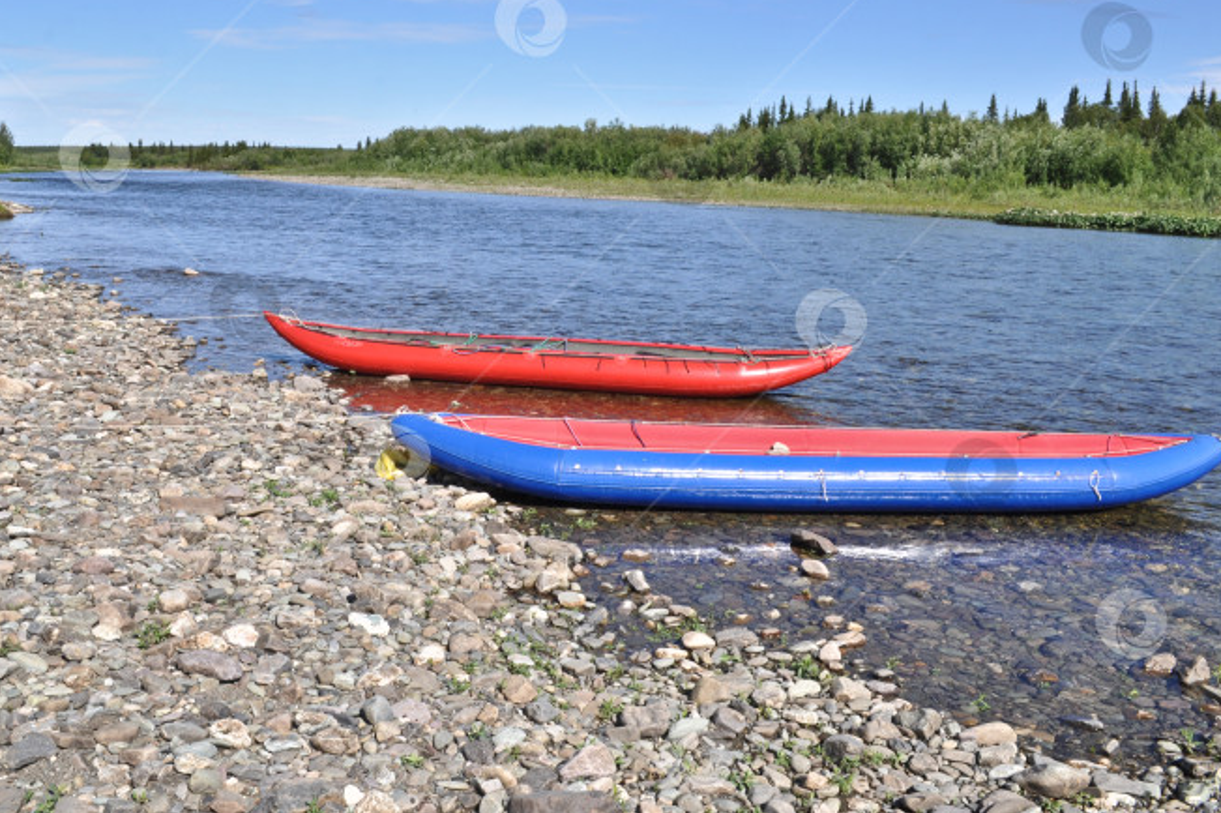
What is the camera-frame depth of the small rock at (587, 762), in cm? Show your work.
Edge pixels: (559, 768), (615, 760)
Real size parallel to the image plane ≈ 38.7 cm
Apparent size = √((615 - 559)² + (768 - 760)²) = 57 px
Focal length ≈ 1030 px
Depth = focal length · real size / apparent size = 1030 · 38.7 / 57 = 699.3 cm
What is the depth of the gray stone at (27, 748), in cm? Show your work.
Edge pixels: (4, 759), (54, 740)
Real size parallel to the image plane ≈ 33.0 cm
Apparent size = √((54 - 4)² + (759 - 740)²) = 53 px
Depth = focal length · real size / apparent size = 1030 · 33.0 / 53 = 641.3 cm
